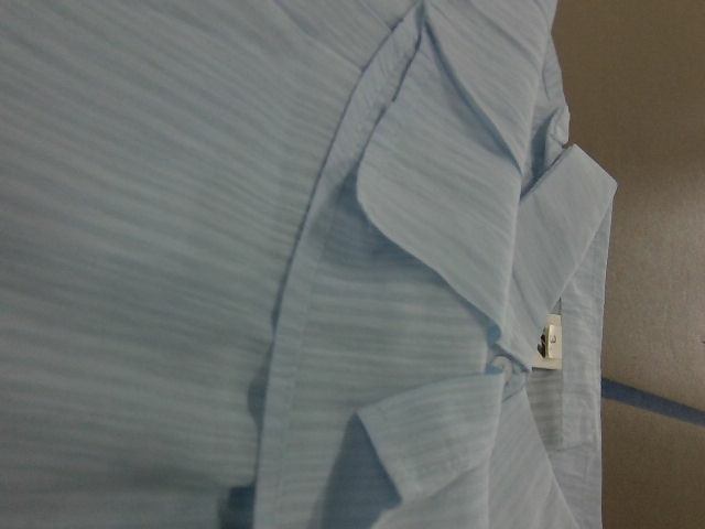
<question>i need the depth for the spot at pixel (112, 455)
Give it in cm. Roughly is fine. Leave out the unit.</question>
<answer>12</answer>
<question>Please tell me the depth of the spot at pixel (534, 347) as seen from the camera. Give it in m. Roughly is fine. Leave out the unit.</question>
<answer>0.22</answer>
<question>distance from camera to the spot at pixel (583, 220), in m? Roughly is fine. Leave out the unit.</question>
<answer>0.25</answer>
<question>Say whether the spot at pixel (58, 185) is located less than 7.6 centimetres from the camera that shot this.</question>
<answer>nope</answer>
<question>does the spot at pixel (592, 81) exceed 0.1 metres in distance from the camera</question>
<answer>yep</answer>
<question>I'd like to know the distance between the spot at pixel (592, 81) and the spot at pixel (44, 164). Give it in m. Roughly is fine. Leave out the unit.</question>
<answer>0.28</answer>
